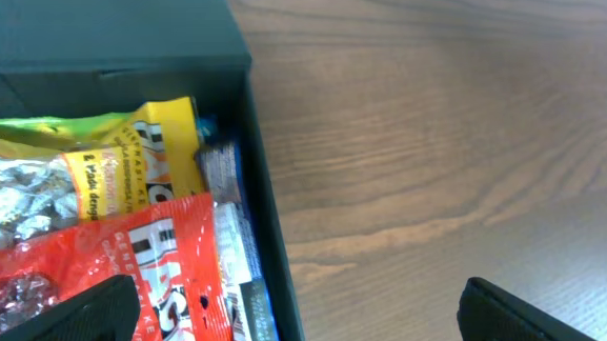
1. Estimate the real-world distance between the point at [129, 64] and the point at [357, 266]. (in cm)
20.7
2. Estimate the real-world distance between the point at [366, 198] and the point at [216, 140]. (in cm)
13.9
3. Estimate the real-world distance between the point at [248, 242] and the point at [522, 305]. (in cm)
12.9
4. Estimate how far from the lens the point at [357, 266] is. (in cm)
26.7
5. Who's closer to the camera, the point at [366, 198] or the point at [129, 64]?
point at [129, 64]
